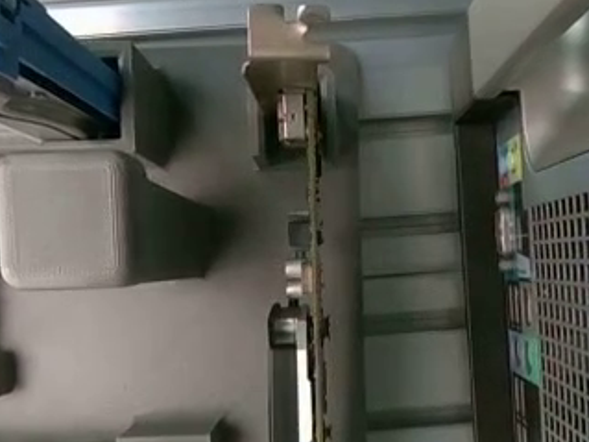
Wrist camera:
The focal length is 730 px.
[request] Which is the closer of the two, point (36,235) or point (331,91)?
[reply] point (36,235)
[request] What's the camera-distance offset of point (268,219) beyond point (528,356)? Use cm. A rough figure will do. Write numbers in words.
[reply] five centimetres
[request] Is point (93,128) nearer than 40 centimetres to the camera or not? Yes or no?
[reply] yes
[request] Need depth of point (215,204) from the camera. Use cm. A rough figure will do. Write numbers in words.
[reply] thirty centimetres
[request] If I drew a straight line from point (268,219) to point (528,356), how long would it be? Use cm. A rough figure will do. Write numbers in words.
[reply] eleven centimetres
